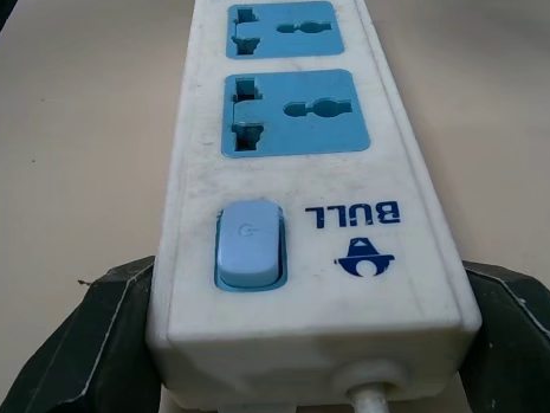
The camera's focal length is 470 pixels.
distance from camera to the spot at pixel 431,244 in cm? Just the number.

8.0

Quick check: how far is the spot at pixel 174,273 from the spot at pixel 303,97 in cm? Just the number.

5.4

The spot at pixel 99,350 and the spot at pixel 303,97: which is further from the camera?

spot at pixel 303,97

From where this photo was taken, how far away is the power strip at 304,168 in cm? Just the number.

9.4

what depth is the spot at pixel 438,352 at
Report lengths in cm. Just the number.

7.5

From this vantage point, how far off is the spot at pixel 73,322 in cm? Just the number.

6.7

What's the as-the-crow-flies distance from the power strip at 304,168 to the spot at pixel 99,350 in cm? Just the number.

5.2

How far does the spot at pixel 174,273 lie from the point of view of this shot in cm? Just the number.

7.8

